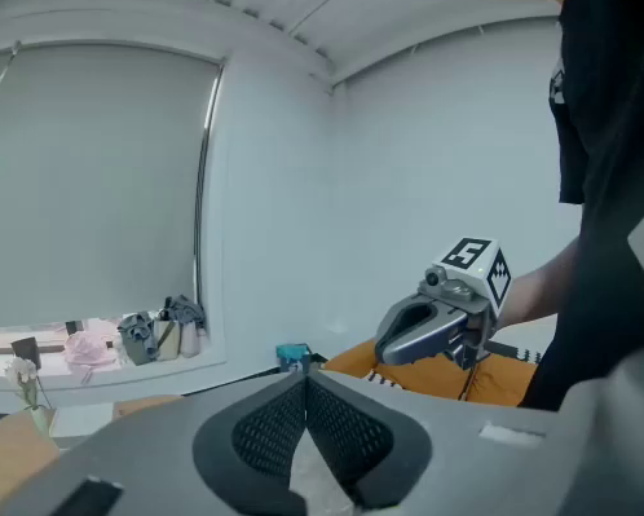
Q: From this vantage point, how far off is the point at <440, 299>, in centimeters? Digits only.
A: 21.9
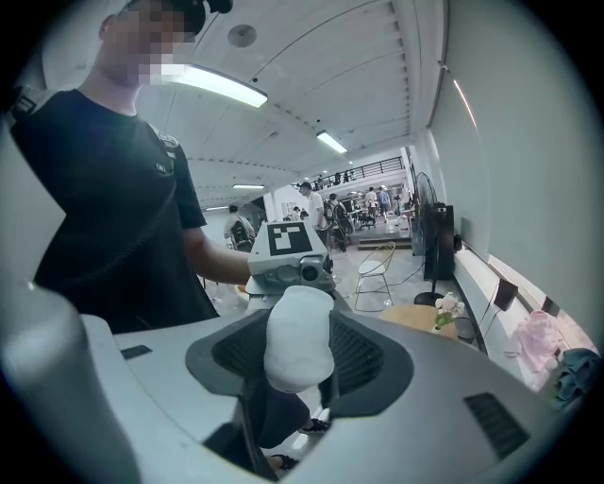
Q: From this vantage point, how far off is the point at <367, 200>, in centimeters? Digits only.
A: 417.5
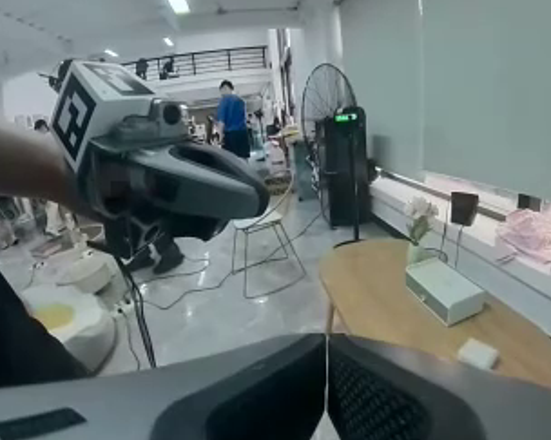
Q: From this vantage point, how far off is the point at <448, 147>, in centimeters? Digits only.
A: 161.4
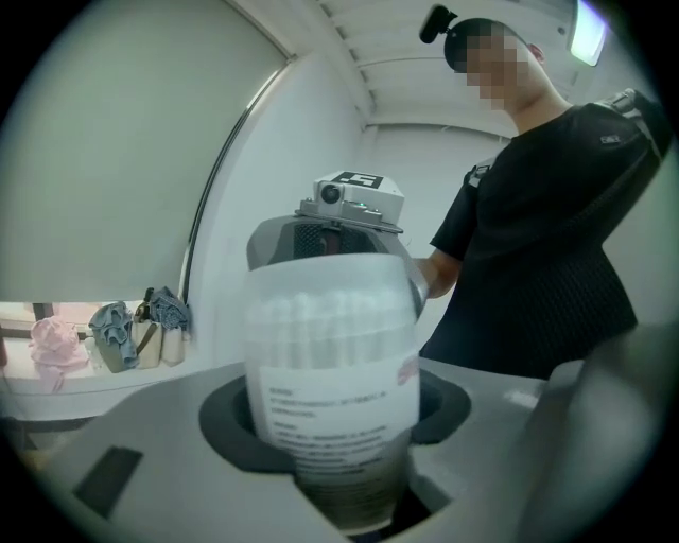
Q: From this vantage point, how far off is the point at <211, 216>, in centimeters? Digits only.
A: 67.7
